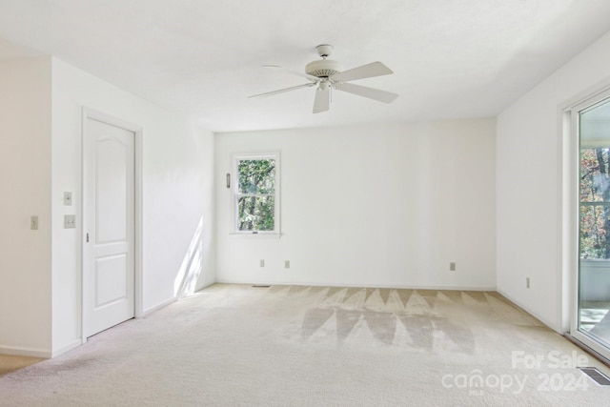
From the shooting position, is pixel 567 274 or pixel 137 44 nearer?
pixel 137 44

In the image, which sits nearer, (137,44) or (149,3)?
(149,3)

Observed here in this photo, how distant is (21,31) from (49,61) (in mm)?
429

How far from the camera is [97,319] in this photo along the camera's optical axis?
345 cm

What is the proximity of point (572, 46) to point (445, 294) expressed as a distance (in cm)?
326

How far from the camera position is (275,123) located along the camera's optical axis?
5289mm

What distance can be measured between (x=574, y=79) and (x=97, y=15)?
147 inches

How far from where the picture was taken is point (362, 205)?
5430 millimetres

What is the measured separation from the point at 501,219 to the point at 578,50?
249 cm

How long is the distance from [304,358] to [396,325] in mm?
1218

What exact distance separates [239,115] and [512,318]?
159 inches

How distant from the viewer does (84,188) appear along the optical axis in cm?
322

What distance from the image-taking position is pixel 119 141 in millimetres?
3740

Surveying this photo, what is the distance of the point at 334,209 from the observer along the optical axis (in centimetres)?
552

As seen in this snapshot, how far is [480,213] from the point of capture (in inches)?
201

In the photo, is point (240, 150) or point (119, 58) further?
point (240, 150)

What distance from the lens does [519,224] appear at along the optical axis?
4242 millimetres

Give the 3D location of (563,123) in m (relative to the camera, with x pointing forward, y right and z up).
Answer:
(3.27, 2.38, 0.74)

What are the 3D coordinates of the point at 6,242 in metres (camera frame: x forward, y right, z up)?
(2.97, -2.50, -0.33)

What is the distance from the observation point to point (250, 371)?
104 inches

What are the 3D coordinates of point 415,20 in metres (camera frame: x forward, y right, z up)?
(2.38, 0.74, 1.23)

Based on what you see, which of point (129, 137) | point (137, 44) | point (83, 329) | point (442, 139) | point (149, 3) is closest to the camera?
point (149, 3)

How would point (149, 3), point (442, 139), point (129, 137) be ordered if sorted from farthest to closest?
point (442, 139) → point (129, 137) → point (149, 3)
